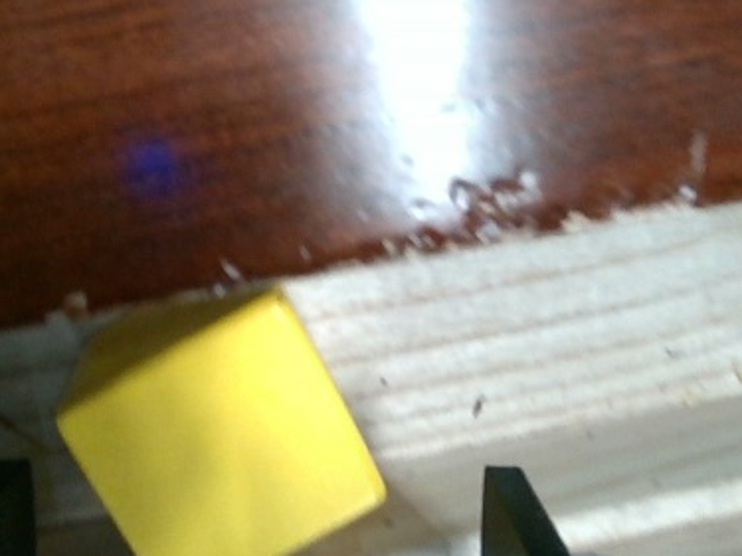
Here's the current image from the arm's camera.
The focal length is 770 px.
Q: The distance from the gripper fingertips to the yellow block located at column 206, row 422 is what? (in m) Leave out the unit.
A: 0.039
